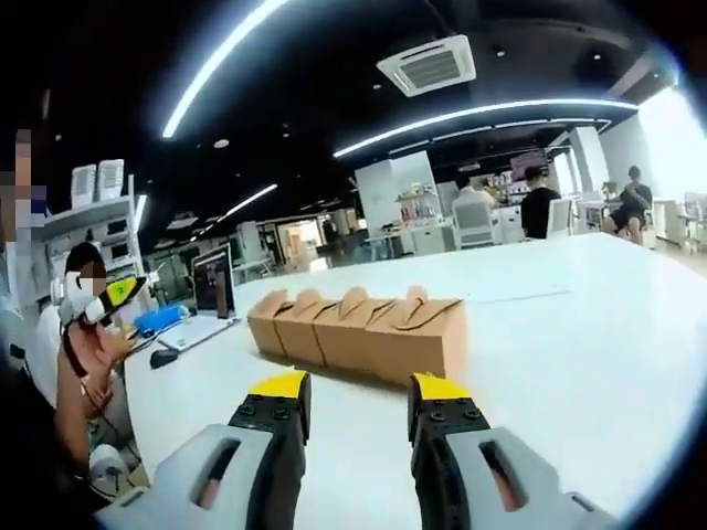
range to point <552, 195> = 144cm
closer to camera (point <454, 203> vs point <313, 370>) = point <313, 370>
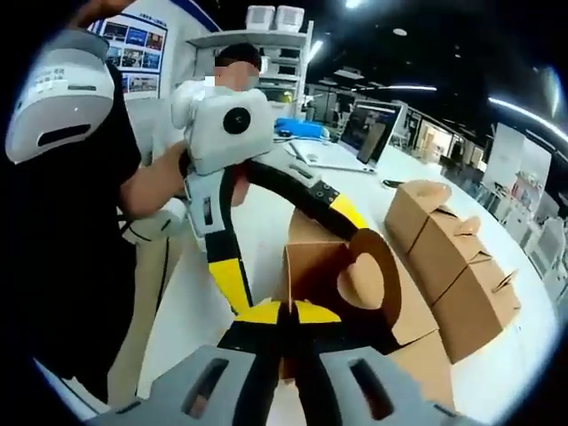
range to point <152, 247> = 34cm
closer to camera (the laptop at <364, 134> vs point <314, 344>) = point <314, 344>
